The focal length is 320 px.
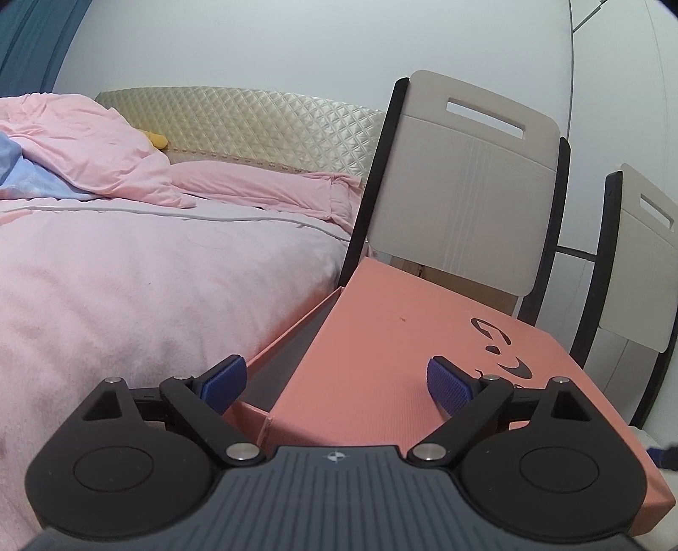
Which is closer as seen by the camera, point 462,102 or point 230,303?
point 230,303

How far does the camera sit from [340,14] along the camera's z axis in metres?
1.141

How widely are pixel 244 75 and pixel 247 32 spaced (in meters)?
0.294

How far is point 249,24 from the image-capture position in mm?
1190

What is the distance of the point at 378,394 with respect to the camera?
13.6 cm

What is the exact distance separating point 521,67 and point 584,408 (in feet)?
5.554

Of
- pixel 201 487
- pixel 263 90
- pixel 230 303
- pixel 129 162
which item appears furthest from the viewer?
pixel 263 90

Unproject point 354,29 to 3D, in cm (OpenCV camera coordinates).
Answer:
(8.3, -121.5, 115.1)

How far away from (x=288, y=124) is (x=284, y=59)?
40.0 centimetres

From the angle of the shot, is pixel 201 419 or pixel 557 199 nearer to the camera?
pixel 201 419

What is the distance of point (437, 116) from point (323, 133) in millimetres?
844

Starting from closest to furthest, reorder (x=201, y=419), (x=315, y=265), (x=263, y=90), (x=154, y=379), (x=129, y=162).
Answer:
(x=201, y=419), (x=154, y=379), (x=315, y=265), (x=129, y=162), (x=263, y=90)

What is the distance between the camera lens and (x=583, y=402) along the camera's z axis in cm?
7.0

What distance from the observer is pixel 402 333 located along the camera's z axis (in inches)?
8.13

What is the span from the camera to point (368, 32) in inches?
45.13

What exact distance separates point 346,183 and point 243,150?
47.2 centimetres

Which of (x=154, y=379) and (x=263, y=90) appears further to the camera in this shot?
(x=263, y=90)

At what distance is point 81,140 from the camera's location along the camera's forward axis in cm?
49.3

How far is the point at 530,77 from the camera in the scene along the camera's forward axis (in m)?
1.074

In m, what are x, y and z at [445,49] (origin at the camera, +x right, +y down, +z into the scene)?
(0.511, -1.097, 1.118)

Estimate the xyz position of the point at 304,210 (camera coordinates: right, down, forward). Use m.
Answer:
(-0.092, -0.210, 0.879)

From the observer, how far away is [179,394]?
82 millimetres

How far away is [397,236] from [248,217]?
0.232m
